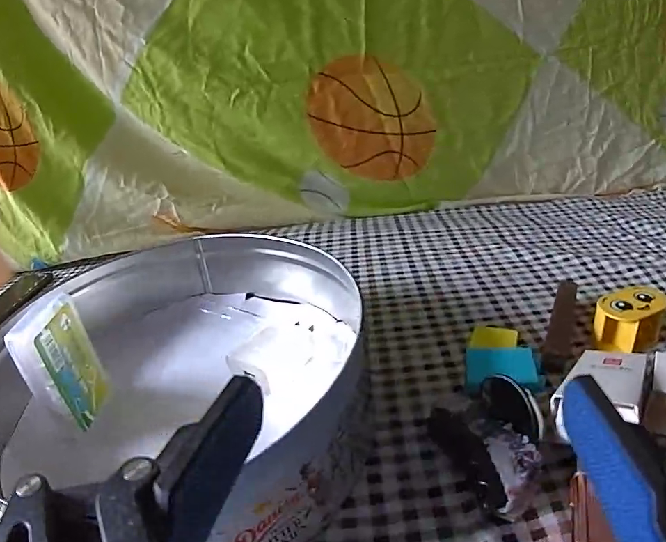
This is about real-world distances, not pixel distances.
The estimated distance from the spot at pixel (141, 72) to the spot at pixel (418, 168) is 36.7 cm.
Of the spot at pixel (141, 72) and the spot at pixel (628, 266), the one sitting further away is the spot at pixel (141, 72).
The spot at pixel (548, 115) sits 48.6 cm from the camera.
